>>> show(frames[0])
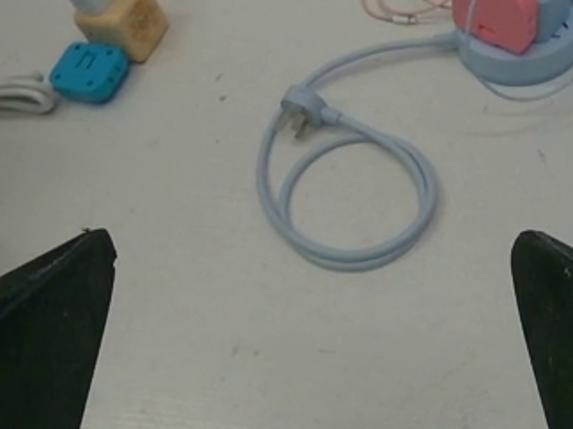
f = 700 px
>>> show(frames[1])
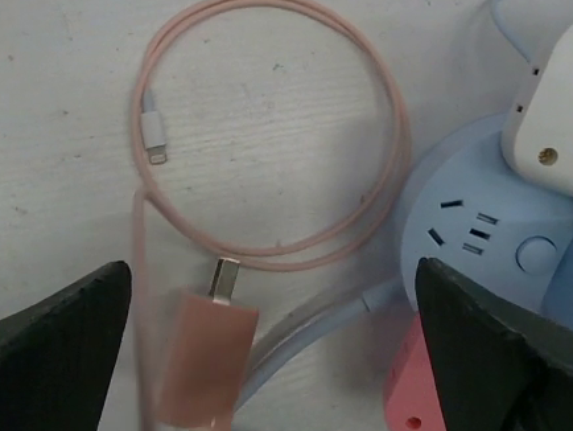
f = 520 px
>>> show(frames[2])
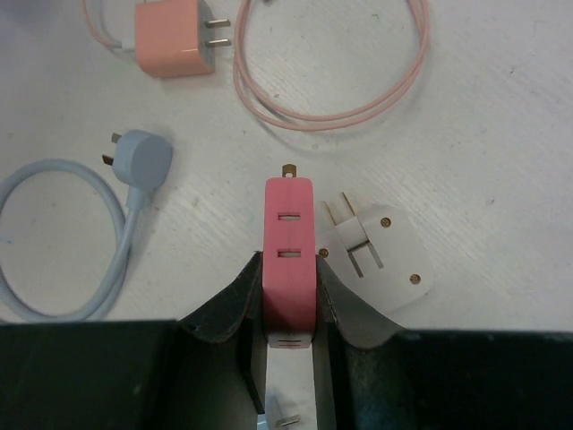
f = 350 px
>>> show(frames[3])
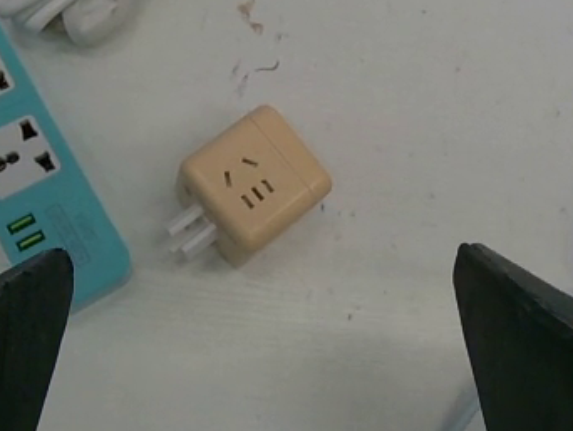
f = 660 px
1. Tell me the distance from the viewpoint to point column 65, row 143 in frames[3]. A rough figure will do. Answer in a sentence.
In camera coordinates, point column 65, row 143 in frames[3] has a depth of 13 inches.
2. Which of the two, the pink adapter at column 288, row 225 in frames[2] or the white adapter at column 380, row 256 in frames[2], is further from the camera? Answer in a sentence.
Of the pair the pink adapter at column 288, row 225 in frames[2] and the white adapter at column 380, row 256 in frames[2], the one farther out is the white adapter.
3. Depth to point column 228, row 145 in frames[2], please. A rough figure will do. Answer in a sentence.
The distance between the lens and point column 228, row 145 in frames[2] is 9 inches.
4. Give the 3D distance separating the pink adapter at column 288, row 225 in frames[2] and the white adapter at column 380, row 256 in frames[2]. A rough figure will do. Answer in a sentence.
A string stretched from the pink adapter at column 288, row 225 in frames[2] to the white adapter at column 380, row 256 in frames[2] would measure 4 inches.
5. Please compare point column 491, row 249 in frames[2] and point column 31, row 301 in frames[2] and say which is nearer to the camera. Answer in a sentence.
For point column 491, row 249 in frames[2] versus point column 31, row 301 in frames[2], closer to the camera is point column 491, row 249 in frames[2].
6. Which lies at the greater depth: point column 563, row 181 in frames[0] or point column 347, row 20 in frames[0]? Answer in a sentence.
For point column 563, row 181 in frames[0] versus point column 347, row 20 in frames[0], the deeper object is point column 347, row 20 in frames[0].
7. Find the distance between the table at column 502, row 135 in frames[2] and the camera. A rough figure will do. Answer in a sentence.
Along the camera's viewing axis, the table at column 502, row 135 in frames[2] is 8 inches out.
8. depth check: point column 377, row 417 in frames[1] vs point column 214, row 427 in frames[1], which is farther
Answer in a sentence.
Between point column 377, row 417 in frames[1] and point column 214, row 427 in frames[1], the greater distance from the camera belongs to point column 377, row 417 in frames[1].
